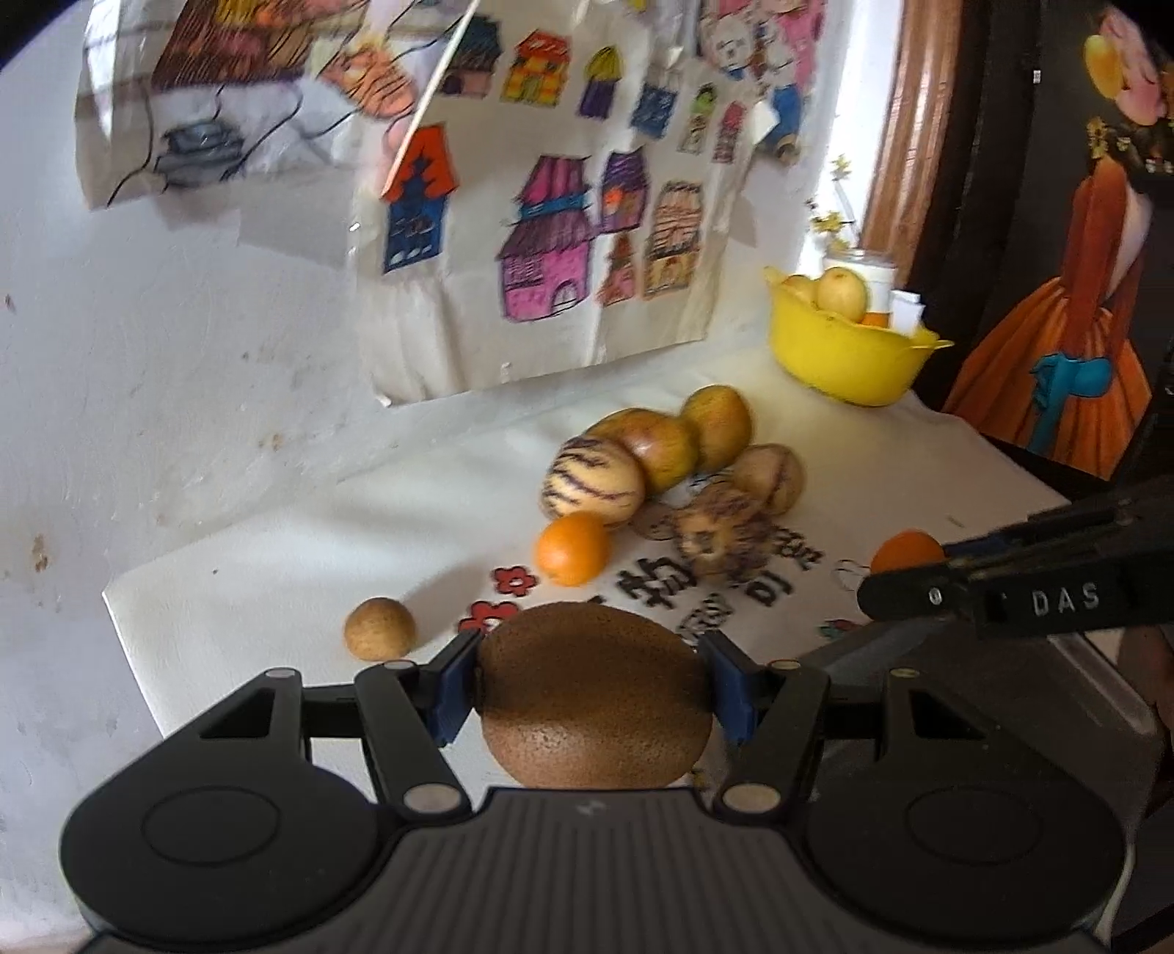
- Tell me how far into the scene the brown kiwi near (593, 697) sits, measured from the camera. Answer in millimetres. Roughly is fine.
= 115
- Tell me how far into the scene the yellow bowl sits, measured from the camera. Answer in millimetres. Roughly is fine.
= 475
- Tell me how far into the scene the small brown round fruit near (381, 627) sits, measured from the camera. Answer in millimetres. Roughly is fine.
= 196
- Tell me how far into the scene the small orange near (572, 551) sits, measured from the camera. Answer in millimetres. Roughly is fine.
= 249
